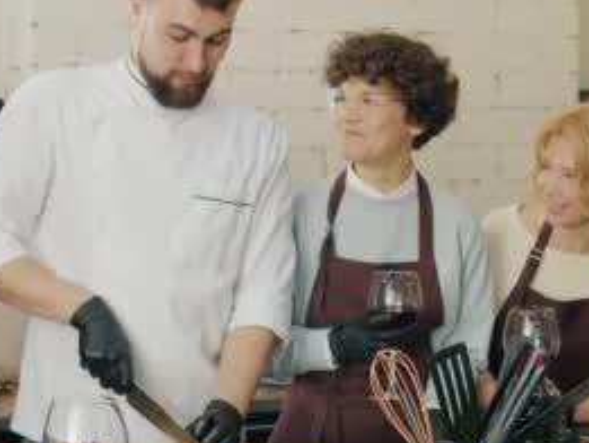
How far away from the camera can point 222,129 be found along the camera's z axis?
2963 millimetres

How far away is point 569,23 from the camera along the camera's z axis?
5360 millimetres

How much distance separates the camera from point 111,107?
2.89 meters

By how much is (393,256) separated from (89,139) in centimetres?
69

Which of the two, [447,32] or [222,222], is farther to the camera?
[447,32]

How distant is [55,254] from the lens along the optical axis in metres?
2.85

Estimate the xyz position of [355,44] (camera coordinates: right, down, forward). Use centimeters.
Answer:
(13, -38, 316)

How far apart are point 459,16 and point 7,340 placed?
1.92m

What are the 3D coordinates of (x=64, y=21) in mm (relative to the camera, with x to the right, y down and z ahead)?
(-719, -623, 4579)

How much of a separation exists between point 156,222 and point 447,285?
64cm

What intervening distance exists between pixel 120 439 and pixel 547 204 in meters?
1.74

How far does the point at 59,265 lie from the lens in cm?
285

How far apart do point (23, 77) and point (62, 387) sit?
1.99m

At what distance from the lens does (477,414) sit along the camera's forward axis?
6.50 feet

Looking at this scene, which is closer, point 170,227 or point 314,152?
point 170,227

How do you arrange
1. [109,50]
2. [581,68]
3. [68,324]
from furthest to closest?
[581,68]
[109,50]
[68,324]

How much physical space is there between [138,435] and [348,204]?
27.0 inches

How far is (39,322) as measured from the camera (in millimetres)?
2865

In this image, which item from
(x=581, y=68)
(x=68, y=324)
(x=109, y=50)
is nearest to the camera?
(x=68, y=324)

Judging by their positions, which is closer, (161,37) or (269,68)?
(161,37)

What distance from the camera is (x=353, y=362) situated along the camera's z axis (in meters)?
2.91

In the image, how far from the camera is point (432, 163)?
17.1 feet

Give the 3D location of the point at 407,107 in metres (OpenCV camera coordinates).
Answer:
(0.24, -0.24, 3.14)
